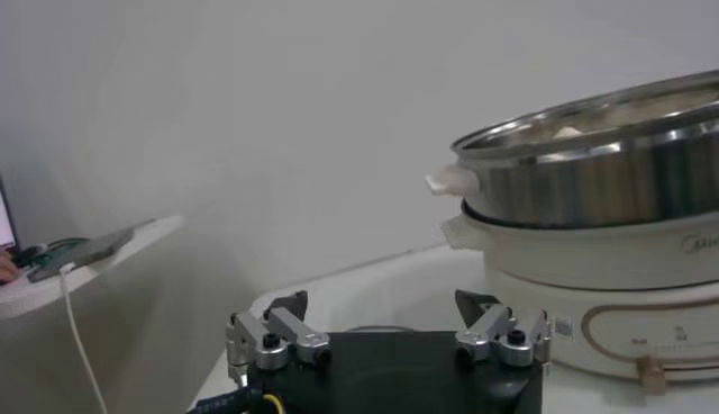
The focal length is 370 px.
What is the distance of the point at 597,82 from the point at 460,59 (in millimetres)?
258

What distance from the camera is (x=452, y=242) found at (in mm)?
383

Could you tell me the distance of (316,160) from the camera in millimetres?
697

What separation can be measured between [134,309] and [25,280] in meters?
0.379

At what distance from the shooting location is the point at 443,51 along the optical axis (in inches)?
25.76

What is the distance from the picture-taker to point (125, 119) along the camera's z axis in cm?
67.4

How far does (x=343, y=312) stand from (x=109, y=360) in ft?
1.887

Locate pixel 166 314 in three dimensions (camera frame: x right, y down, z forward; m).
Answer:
(-0.409, 0.216, 0.763)

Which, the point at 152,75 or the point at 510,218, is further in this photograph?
the point at 152,75

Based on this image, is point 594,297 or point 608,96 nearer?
point 594,297

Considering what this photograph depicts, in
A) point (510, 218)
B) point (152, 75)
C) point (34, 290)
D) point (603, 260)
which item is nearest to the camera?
point (603, 260)

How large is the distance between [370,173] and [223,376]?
0.413 meters

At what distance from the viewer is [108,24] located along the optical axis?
636mm

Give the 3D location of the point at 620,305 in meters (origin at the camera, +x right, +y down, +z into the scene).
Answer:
(0.197, 0.073, 0.280)

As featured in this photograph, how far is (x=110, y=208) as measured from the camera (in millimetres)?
710

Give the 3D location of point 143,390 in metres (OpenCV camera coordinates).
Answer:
(-0.484, 0.396, 0.803)

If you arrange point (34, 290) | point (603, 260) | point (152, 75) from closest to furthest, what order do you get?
1. point (603, 260)
2. point (34, 290)
3. point (152, 75)

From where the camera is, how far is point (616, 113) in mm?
445

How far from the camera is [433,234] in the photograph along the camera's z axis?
2.410ft

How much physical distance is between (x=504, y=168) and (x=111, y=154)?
0.706 metres

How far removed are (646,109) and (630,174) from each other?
25.2 centimetres

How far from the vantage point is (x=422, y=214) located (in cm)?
72.4

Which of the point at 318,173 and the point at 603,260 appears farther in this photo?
the point at 318,173
